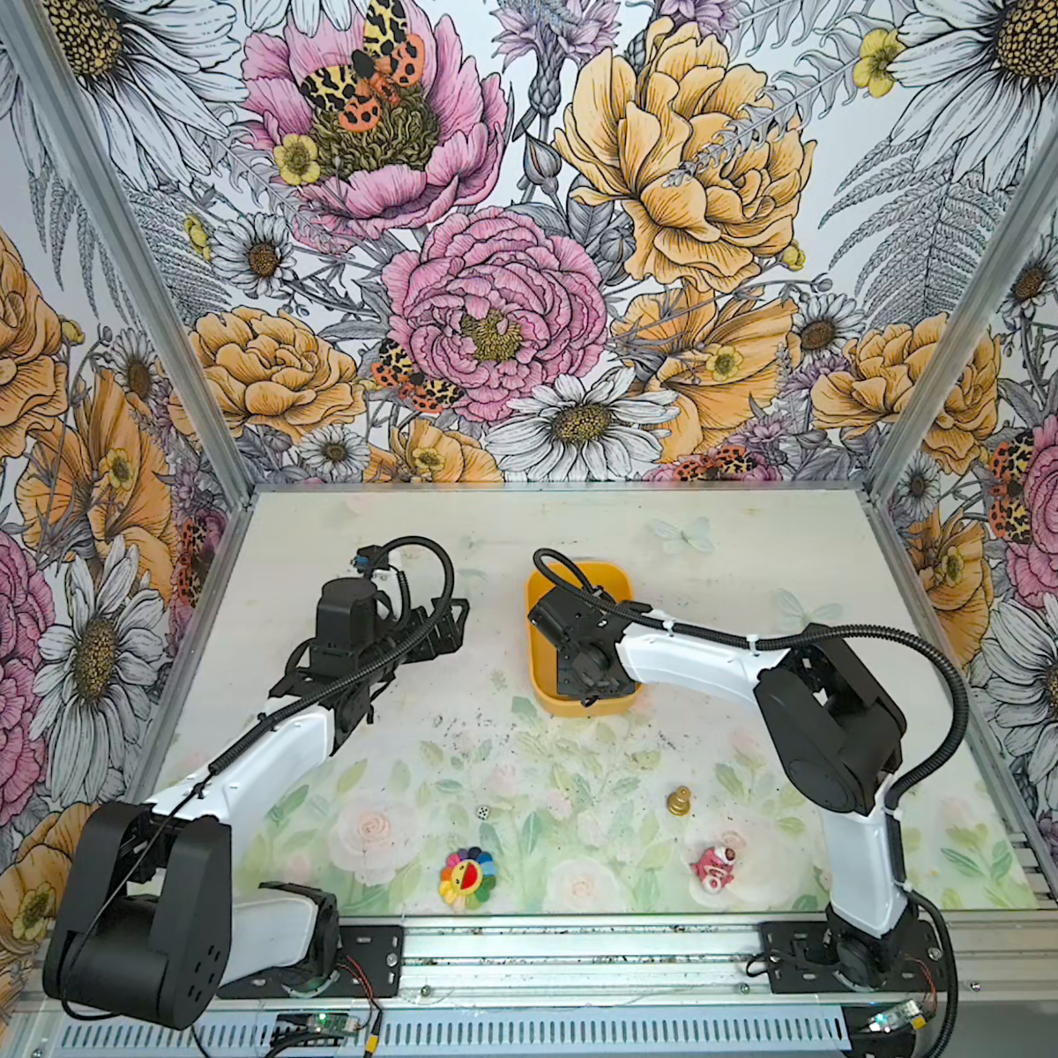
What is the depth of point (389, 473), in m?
1.262
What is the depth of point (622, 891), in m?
0.807
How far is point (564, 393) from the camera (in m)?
1.124
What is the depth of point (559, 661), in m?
0.883
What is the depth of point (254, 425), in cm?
117.6
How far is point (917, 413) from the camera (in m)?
1.127
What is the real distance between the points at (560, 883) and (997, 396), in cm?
91.1
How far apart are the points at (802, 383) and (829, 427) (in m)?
0.123
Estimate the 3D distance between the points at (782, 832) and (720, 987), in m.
0.198
